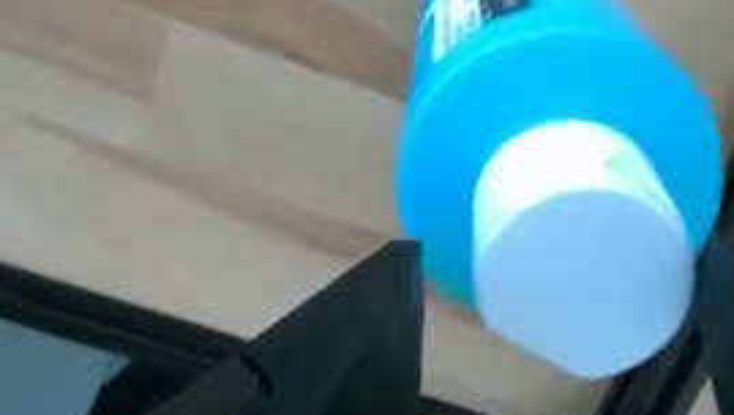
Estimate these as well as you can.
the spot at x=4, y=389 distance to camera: 548 millimetres
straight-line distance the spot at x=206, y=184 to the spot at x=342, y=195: 42 millimetres
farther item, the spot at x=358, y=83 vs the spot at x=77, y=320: The spot at x=77, y=320
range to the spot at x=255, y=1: 260 millimetres
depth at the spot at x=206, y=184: 288 millimetres
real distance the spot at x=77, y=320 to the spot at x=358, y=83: 125 millimetres
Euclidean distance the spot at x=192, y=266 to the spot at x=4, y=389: 298 millimetres
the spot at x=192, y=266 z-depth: 302 millimetres
